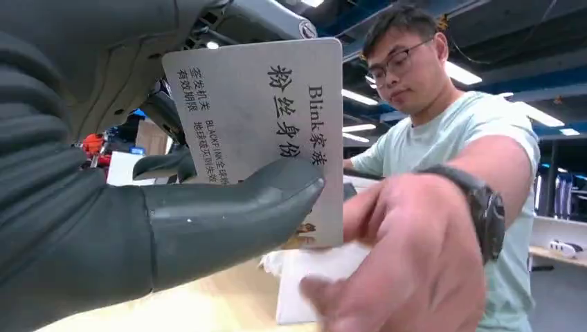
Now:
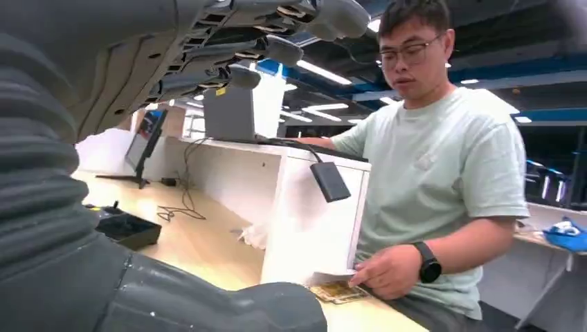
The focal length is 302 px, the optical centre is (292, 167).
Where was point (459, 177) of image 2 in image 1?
hidden
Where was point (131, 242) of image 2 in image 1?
hidden
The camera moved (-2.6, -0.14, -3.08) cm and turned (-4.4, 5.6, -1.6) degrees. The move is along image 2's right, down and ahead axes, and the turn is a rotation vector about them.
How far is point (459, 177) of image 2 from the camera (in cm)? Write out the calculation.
In image 1: hidden, so can't triangulate
Depth ≈ 67.2 cm
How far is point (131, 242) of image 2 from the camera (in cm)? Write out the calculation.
In image 1: hidden, so can't triangulate
Depth ≈ 57.2 cm
